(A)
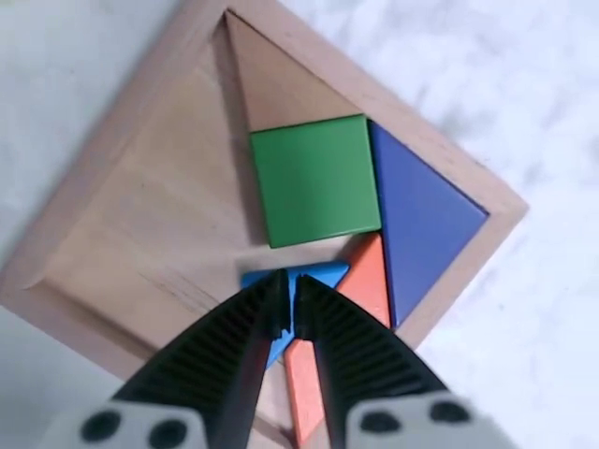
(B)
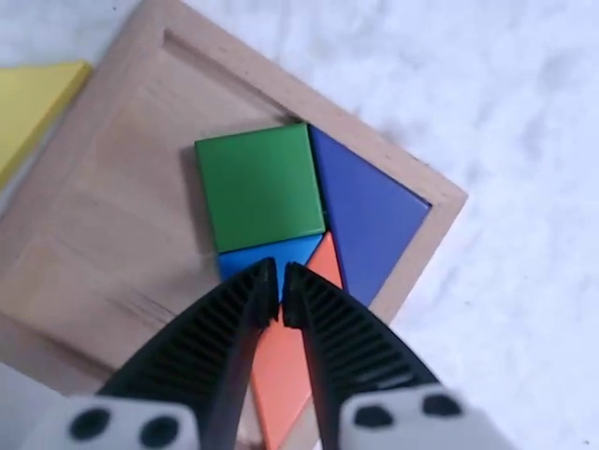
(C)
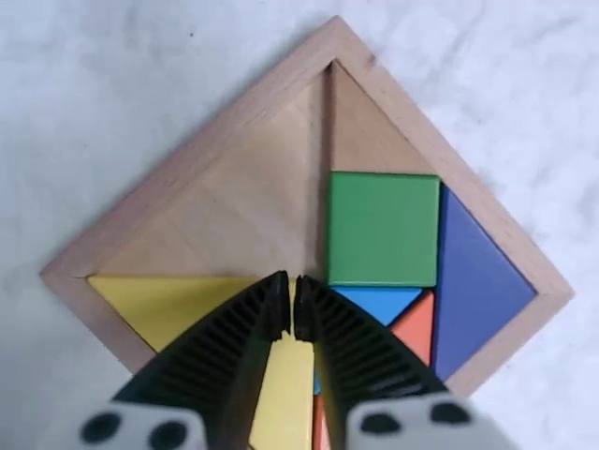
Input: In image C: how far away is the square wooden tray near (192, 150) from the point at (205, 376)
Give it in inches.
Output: About 2.8 in
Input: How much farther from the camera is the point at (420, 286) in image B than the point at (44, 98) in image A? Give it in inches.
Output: 0.9 in
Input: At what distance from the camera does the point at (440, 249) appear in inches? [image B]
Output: About 5.8 in
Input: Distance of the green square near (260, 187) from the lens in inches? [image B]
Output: About 5.2 in
